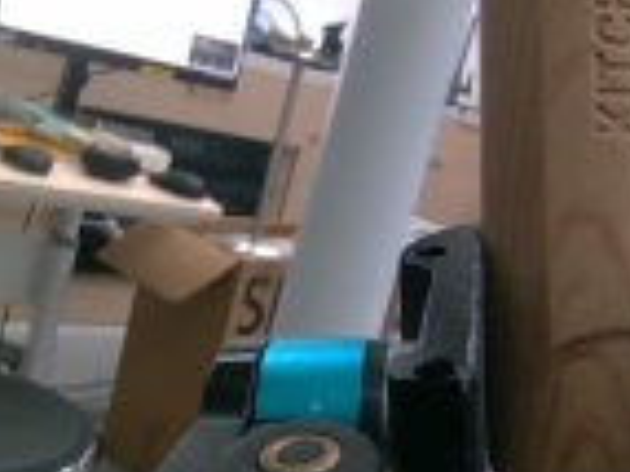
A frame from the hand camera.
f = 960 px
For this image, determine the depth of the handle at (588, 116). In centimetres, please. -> Around 8.0 centimetres
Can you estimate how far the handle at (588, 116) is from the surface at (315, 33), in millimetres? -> Around 2741 millimetres
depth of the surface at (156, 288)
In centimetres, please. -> Around 193.1 centimetres
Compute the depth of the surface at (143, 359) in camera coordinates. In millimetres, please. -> Around 2062 millimetres
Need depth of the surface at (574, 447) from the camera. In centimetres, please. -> Around 7.9 centimetres
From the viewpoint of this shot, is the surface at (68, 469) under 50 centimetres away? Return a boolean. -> False
